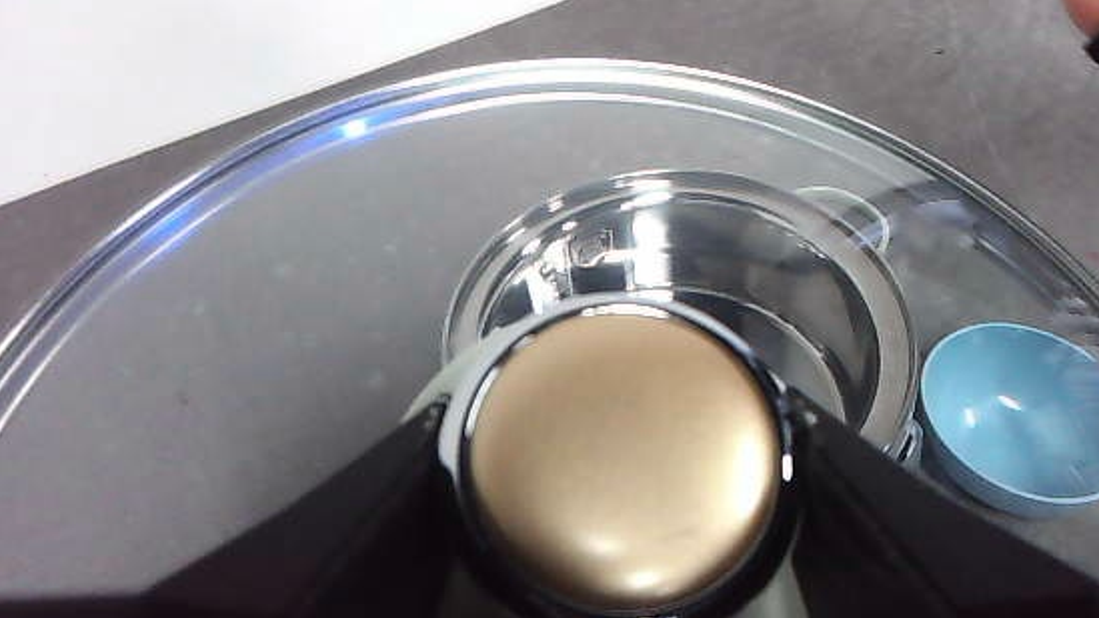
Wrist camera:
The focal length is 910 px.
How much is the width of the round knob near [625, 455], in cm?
approximately 3.6 centimetres
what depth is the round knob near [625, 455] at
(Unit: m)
approximately 0.104 metres
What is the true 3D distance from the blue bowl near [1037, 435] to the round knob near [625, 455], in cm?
approximately 50.9 centimetres
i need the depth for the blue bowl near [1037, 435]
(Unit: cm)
approximately 54.0 centimetres
